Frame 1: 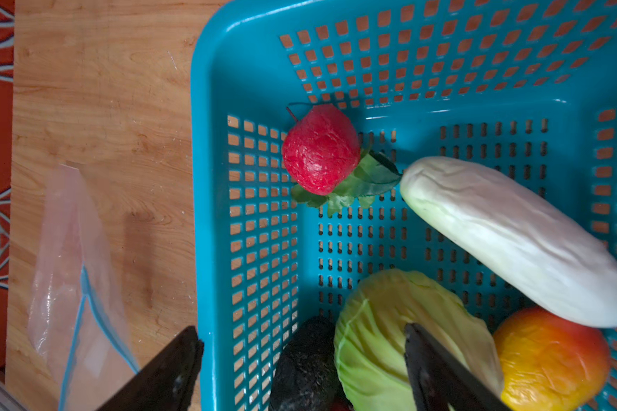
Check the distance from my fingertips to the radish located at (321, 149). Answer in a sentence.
The gap is 0.107 m.
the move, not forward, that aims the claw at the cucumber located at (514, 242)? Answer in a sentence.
Correction is 0.120 m to the right and 0.009 m up.
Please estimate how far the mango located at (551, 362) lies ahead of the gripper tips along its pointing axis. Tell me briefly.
About 0.020 m along the axis.
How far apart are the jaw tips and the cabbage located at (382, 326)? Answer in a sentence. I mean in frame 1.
That's about 0.069 m.
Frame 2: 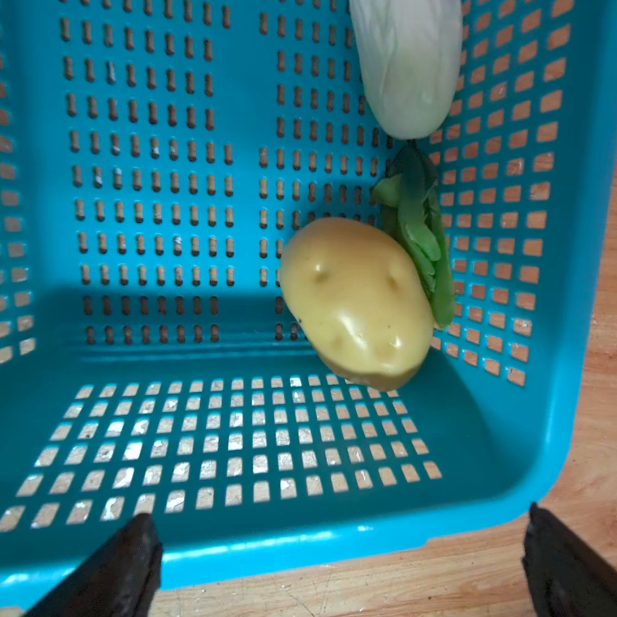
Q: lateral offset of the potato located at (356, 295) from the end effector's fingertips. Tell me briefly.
For the potato located at (356, 295): 0.009 m to the right.
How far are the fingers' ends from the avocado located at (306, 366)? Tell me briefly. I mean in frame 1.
Something like 0.106 m.
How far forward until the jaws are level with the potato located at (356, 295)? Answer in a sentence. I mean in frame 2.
That'd be 0.103 m.
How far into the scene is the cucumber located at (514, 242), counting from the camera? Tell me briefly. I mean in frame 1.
0.132 m or so.
